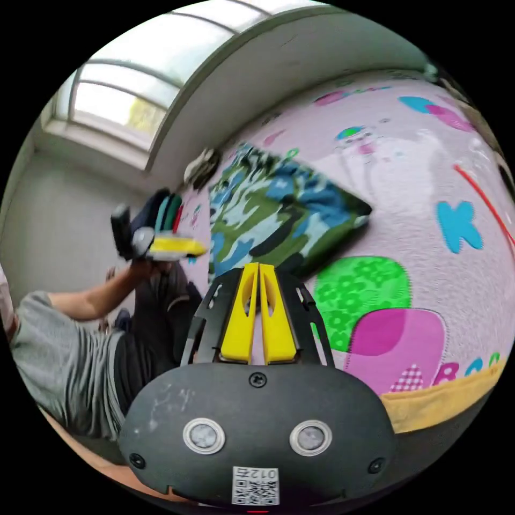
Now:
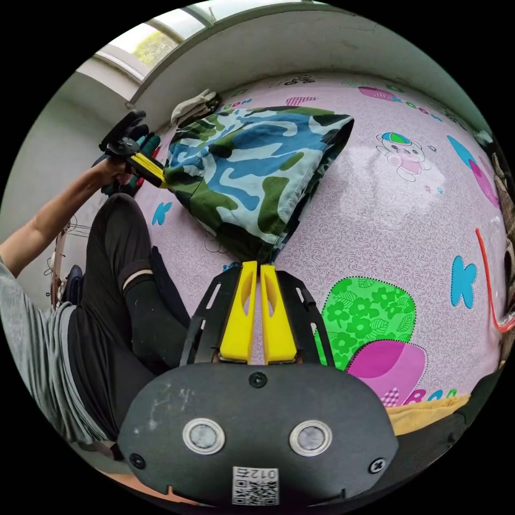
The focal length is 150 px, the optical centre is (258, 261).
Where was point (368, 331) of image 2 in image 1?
[359, 304]
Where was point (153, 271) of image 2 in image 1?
[189, 296]
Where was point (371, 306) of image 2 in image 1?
[356, 281]
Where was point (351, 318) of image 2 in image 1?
[340, 296]
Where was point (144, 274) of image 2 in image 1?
[182, 300]
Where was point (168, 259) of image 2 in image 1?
[201, 288]
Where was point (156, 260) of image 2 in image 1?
[192, 289]
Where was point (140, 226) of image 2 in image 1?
[177, 266]
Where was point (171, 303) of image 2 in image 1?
hidden
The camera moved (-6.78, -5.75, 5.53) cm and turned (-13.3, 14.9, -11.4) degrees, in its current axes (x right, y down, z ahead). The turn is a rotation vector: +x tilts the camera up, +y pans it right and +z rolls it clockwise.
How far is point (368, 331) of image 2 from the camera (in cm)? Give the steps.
Match in image 1: (359, 304)
Lens distortion: too large to triangulate
Estimated depth ≈ 15.3 cm
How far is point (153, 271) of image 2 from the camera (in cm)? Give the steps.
Match in image 1: (189, 296)
Lens distortion: too large to triangulate
Estimated depth ≈ 30.3 cm
